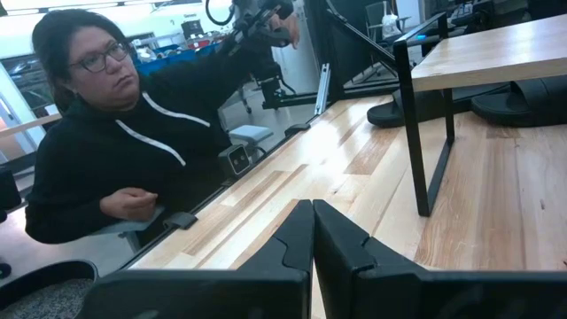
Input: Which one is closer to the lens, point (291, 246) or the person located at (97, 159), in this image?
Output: Point (291, 246).
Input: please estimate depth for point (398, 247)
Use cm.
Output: ~26.9 cm.
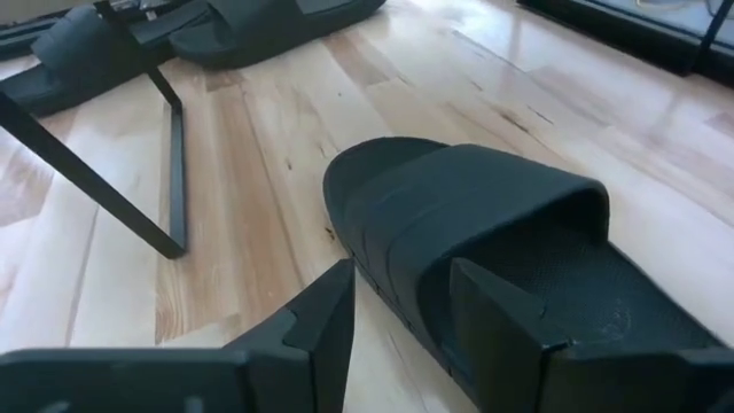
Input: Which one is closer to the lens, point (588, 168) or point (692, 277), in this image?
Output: Point (692, 277).
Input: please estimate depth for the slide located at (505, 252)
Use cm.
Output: ~15.1 cm.
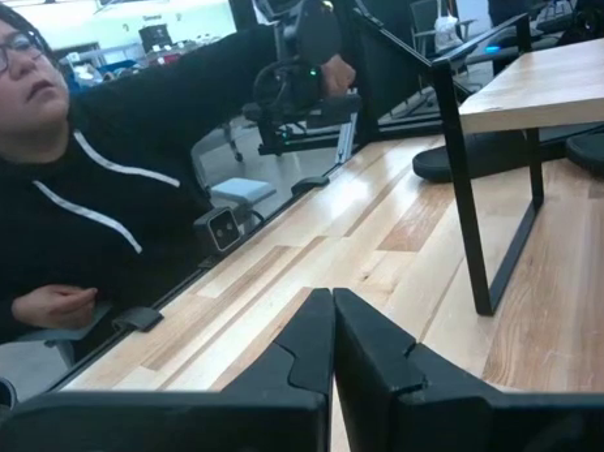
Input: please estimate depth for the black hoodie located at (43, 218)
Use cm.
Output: ~48.8 cm.
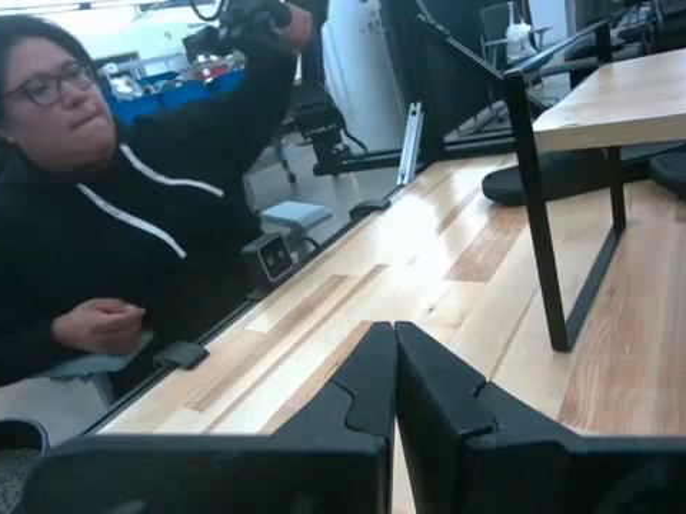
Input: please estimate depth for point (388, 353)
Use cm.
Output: ~8.7 cm.
